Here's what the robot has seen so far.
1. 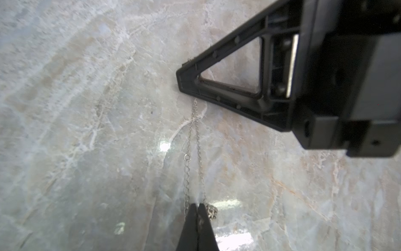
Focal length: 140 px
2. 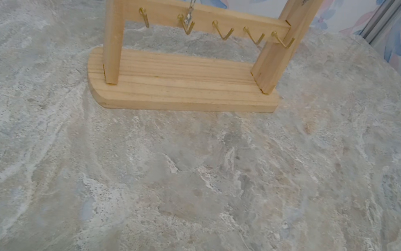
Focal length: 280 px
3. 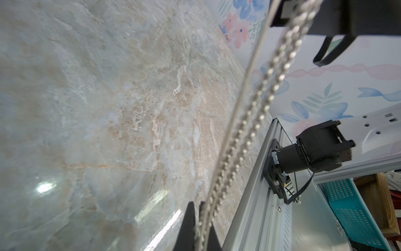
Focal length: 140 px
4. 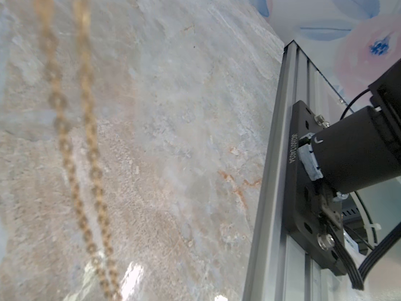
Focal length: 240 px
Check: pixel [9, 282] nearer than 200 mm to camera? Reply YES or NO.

YES.

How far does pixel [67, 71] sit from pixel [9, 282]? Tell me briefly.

Estimated: 104 mm.

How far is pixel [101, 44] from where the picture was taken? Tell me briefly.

That's 158 mm.

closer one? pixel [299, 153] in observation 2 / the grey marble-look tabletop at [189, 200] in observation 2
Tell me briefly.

The grey marble-look tabletop at [189, 200] in observation 2 is the nearer one.

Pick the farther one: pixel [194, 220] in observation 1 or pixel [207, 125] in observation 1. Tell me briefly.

Pixel [207, 125] in observation 1.

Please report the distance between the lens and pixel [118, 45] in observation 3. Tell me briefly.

Roughly 186 mm from the viewpoint.

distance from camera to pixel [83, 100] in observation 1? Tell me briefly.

Looks like 93 mm.

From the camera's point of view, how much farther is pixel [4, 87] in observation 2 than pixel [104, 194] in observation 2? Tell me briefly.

40 mm more distance.

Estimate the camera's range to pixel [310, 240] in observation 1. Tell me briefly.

Looks like 121 mm.

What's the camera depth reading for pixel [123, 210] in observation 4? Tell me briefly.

The camera is 115 mm from pixel [123, 210] in observation 4.

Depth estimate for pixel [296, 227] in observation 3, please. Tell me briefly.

Roughly 316 mm.

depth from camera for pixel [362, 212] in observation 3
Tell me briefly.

About 560 mm.

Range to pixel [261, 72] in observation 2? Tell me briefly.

Depth: 391 mm.

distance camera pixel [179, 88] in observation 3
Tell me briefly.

Roughly 237 mm.

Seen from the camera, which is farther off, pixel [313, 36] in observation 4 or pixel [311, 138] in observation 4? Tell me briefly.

The more distant is pixel [313, 36] in observation 4.

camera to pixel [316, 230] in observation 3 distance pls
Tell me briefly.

Pixel [316, 230] in observation 3 sits about 394 mm away.

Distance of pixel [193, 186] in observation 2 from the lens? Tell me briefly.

It's about 265 mm away.

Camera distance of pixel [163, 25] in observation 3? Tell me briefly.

Looks like 287 mm.

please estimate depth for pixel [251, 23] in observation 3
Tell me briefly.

Its depth is about 581 mm.

